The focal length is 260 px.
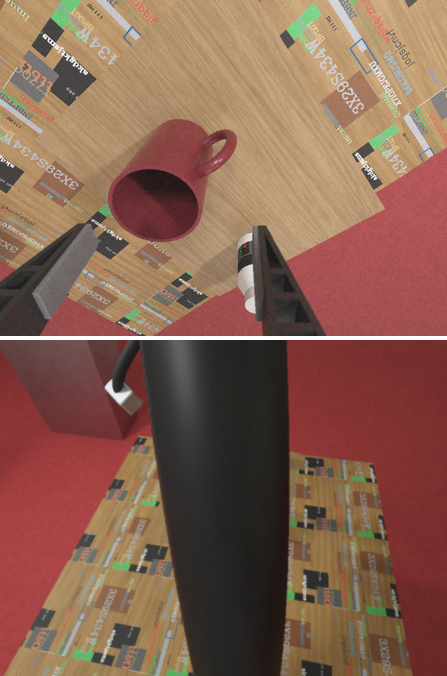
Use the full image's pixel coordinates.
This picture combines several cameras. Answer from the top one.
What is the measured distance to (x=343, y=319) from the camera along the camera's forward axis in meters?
1.546

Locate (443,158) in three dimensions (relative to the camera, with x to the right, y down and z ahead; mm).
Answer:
(922, -41, 1046)

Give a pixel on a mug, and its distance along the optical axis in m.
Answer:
(162, 192), 0.277 m

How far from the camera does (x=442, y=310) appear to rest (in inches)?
58.48

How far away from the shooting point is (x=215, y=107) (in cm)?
28.0

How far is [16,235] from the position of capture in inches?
14.67

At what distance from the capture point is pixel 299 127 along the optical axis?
0.285m

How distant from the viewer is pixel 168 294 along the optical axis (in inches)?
16.53

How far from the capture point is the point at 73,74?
10.67 inches

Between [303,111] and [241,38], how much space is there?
97 millimetres

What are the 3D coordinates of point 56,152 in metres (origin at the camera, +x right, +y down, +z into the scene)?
(-0.191, -0.018, 0.312)

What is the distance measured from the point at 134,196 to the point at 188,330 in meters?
1.711

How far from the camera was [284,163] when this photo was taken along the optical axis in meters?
0.306

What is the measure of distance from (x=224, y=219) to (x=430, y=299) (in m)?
1.762

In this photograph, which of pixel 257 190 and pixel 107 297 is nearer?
pixel 257 190

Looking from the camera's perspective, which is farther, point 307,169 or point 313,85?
point 307,169

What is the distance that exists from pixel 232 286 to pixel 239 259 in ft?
0.326
